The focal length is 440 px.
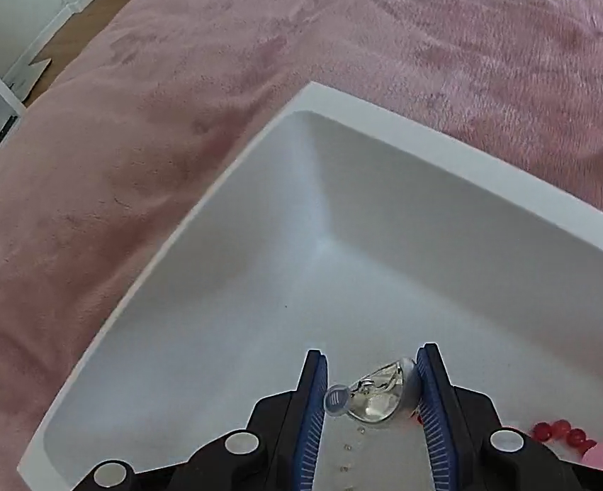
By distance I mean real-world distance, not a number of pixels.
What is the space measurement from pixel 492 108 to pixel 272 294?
0.188m

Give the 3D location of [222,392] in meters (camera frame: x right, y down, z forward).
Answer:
(-0.042, 0.074, 0.212)

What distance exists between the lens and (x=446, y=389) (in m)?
0.093

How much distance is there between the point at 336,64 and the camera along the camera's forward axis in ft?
0.961

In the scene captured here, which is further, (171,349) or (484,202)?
(171,349)

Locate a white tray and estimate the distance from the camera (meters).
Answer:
(503,217), 0.135 meters

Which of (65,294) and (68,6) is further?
(68,6)

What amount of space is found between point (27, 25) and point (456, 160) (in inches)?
90.72

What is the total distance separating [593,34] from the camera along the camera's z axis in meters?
0.277

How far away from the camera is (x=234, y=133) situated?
279 mm

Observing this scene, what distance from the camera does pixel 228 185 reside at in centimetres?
15.3

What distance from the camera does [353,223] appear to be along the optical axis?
0.211 metres

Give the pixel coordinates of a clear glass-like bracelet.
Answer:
(379, 394)

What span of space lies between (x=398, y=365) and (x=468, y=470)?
44mm

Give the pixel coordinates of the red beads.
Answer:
(560, 433)

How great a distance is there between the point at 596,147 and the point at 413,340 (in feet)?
0.600

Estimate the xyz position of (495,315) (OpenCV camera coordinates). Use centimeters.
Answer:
(9.3, 3.4, 19.3)

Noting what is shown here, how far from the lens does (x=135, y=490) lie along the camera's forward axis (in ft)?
0.225

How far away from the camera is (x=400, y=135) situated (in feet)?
0.482
